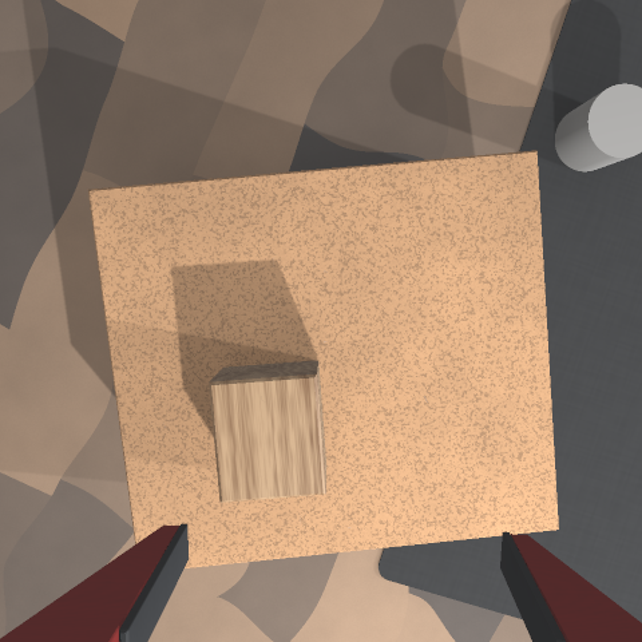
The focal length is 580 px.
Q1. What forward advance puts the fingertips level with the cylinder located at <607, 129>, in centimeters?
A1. ~16.8 centimeters

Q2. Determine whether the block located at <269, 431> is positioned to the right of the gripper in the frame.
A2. no

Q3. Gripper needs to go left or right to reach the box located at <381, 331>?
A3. right

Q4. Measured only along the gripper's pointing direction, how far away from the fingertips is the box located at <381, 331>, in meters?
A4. ~0.109 meters

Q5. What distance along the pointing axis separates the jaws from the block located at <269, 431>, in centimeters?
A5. ~7.4 centimeters

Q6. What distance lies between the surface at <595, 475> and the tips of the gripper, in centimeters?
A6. ~25.5 centimeters

